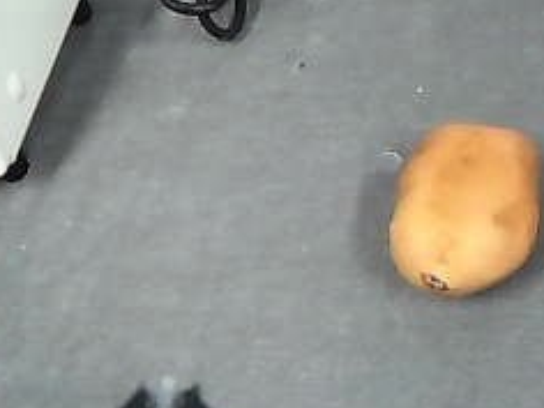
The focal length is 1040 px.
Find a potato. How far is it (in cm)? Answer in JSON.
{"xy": [464, 227], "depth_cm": 45.3}
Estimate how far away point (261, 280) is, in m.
0.535
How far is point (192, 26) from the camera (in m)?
0.687
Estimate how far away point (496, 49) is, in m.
0.588
